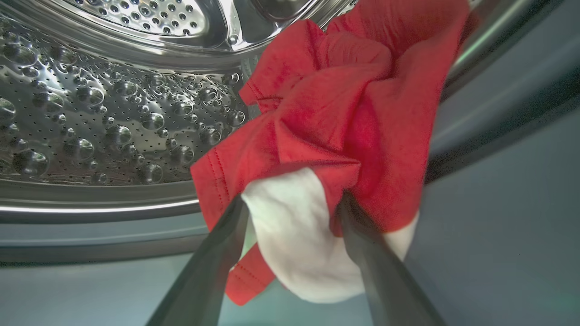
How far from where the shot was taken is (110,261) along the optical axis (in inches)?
4.75

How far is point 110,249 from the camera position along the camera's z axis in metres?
0.125

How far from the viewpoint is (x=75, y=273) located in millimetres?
112

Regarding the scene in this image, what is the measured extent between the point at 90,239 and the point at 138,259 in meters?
0.033

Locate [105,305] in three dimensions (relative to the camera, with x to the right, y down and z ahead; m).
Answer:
(-0.095, 0.076, 0.107)

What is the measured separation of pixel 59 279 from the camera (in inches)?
4.21

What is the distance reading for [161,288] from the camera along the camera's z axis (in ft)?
0.378

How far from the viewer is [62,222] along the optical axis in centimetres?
12.6

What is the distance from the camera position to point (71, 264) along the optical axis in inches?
4.48

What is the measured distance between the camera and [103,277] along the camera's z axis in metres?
0.115

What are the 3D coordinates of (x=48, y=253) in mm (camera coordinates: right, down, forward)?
(-133, 52, 112)

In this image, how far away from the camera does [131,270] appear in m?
0.120

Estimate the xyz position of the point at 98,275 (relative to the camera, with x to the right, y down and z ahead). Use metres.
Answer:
(-0.105, 0.064, 0.115)
